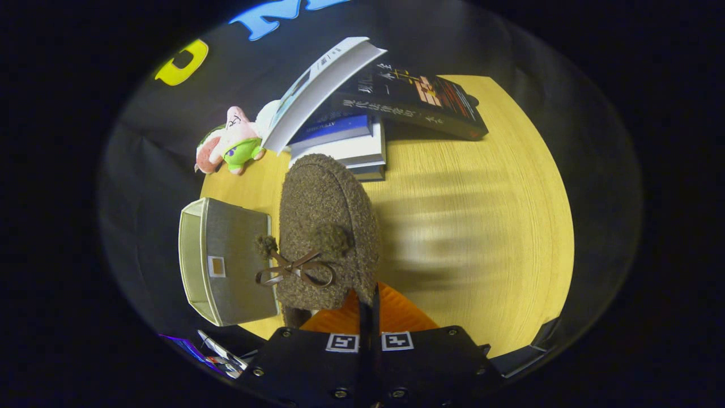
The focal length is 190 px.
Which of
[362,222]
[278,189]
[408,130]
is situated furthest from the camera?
[278,189]

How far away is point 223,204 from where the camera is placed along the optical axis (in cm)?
26.7

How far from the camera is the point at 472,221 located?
0.849 feet

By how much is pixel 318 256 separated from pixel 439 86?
37.5cm

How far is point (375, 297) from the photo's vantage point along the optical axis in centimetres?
11.1

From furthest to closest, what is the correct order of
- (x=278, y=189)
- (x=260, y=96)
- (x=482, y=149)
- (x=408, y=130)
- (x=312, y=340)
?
(x=260, y=96) → (x=278, y=189) → (x=408, y=130) → (x=482, y=149) → (x=312, y=340)

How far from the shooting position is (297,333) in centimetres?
6.4

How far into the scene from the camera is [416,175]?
30.5 cm

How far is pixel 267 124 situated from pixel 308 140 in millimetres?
181

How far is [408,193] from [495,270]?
0.207 meters

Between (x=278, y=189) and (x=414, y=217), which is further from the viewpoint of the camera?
(x=278, y=189)

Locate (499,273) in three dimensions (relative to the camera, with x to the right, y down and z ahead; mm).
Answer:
(207, 114, 224)

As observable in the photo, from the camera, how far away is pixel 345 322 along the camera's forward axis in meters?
0.086

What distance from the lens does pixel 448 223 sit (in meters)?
0.272

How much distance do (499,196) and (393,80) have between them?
279 mm

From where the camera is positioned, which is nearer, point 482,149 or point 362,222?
point 362,222

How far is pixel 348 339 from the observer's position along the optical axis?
63 mm

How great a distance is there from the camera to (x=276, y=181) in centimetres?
41.3

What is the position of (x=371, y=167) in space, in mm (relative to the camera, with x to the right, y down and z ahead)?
(6, -82, 296)

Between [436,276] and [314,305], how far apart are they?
0.712ft

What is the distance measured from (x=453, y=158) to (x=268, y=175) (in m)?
0.431

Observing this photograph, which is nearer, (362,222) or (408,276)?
(362,222)

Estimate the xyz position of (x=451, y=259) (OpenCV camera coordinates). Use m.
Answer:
(0.129, 0.086, 0.259)
